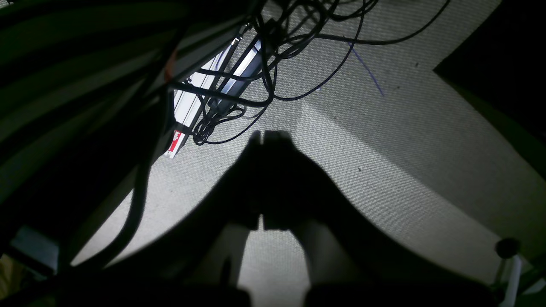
Operator: From the camera, how far is the spot at [341, 49]?
Robot: 43.7 centimeters from the camera.
Operator: From the camera, how far is the spot at [283, 99]?
Robot: 49.1 centimeters from the camera.
Operator: Measure the straight-line distance from the spot at [283, 99] to the spot at [341, 49].
Robot: Just about 14.5 centimeters.
